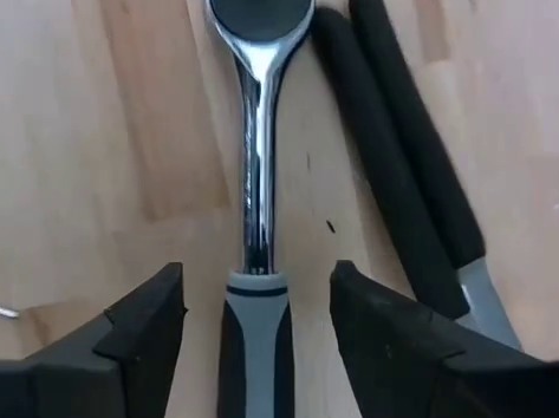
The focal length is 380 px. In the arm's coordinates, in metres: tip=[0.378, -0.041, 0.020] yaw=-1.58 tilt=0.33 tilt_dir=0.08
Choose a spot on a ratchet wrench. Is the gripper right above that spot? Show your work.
Ratchet wrench: at (255, 177)
Going straight down, the gripper lands at: (258, 277)
Gap right in the picture ≈ 0.000 m
Gap up in the picture ≈ 0.031 m
Picture right, in the arm's axes = (cos(yaw), sin(yaw)) = (cos(-1.58), sin(-1.58)) = (-0.009, -1.000)
Picture up, in the arm's axes = (-sin(yaw), cos(yaw)) = (1.000, -0.009)
Move = gap right * picture right + gap up * picture up = 0.000 * (-0.009, -1.000) + 0.031 * (1.000, -0.009) = (0.031, 0.000) m
Goal = tip + move = (0.378, -0.041) + (0.031, 0.000) = (0.409, -0.041) m
Distance to move = sqrt(0.031^2 + 0.000^2) = 0.031 m
Lined up (within 0.02 m)? 0.031 >= 0.02, so no
